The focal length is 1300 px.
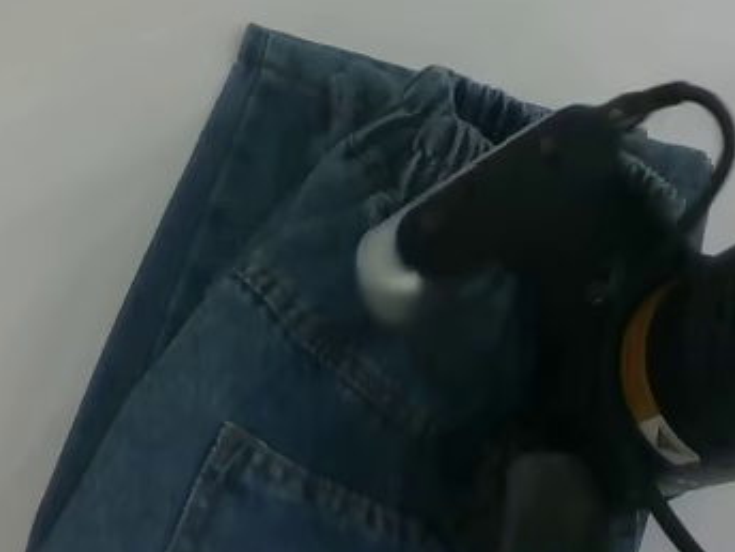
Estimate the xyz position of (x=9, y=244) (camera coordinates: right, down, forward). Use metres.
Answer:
(-0.120, -0.011, 0.445)

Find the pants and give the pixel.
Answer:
[233, 488]

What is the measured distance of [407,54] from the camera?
487 mm

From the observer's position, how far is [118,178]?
0.46 metres

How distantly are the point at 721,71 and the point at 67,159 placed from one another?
0.25 meters

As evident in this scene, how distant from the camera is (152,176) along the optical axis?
0.46m

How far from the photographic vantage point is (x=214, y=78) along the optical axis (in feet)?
1.56

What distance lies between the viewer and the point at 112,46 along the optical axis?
1.555 feet

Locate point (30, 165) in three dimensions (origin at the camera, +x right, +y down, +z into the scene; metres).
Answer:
(-0.115, -0.038, 0.455)

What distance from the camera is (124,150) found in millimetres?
462

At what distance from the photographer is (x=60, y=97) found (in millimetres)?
465

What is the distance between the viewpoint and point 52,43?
0.47 meters
